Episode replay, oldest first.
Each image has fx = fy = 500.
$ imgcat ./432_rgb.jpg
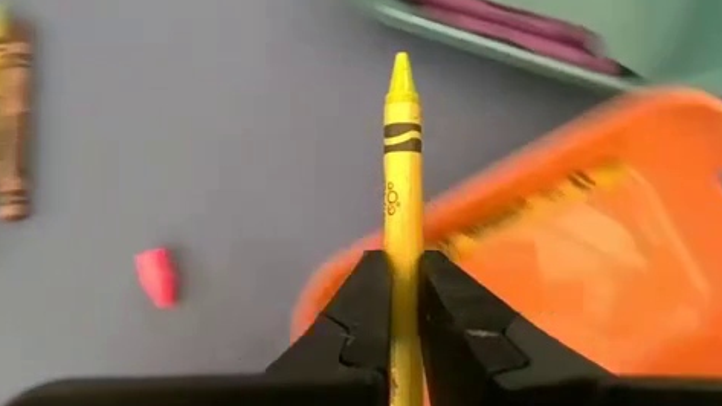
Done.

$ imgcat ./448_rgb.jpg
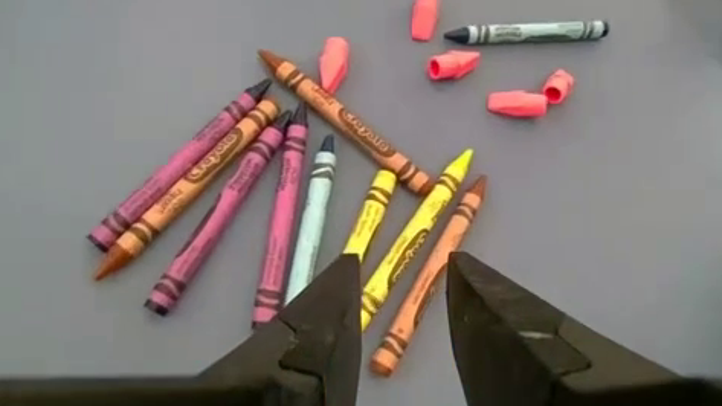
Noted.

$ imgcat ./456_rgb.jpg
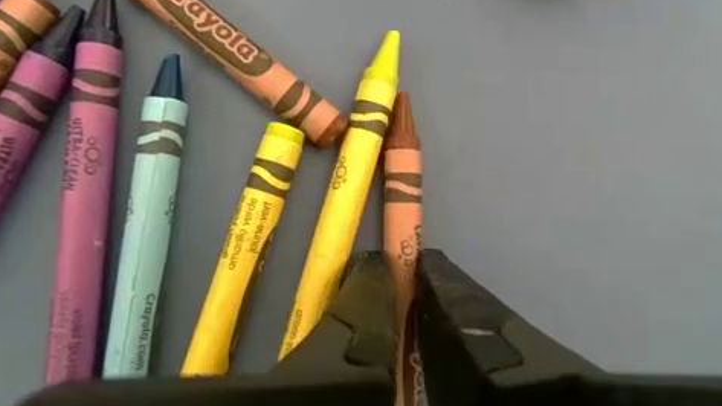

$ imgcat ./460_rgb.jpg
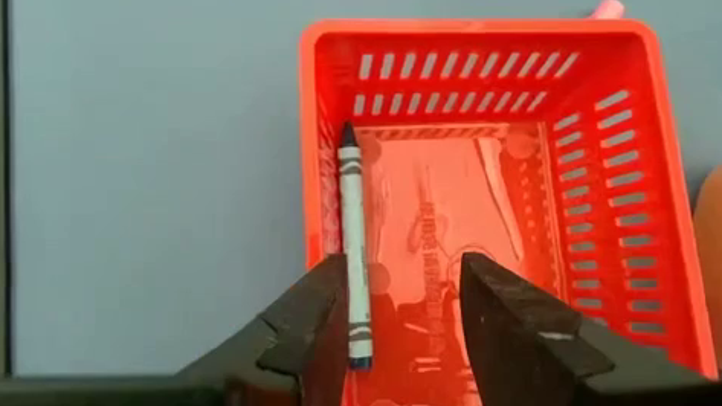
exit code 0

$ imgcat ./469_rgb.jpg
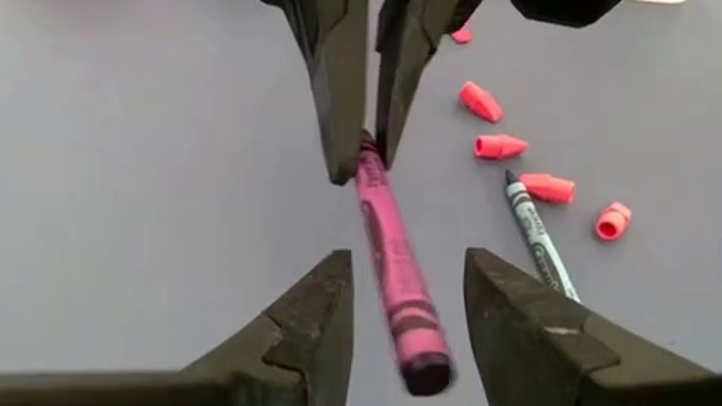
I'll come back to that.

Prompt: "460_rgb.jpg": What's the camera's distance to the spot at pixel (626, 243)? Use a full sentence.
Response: The spot at pixel (626, 243) is at a depth of 16.7 centimeters.

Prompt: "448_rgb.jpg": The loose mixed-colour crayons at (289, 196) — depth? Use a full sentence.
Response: From where the picture was taken, the loose mixed-colour crayons at (289, 196) is about 18.6 centimeters away.

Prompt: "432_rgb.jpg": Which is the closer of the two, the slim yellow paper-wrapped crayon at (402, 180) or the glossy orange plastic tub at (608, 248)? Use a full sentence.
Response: Comparing how far the slim yellow paper-wrapped crayon at (402, 180) and the glossy orange plastic tub at (608, 248) are from the camera, the nearer is the slim yellow paper-wrapped crayon.

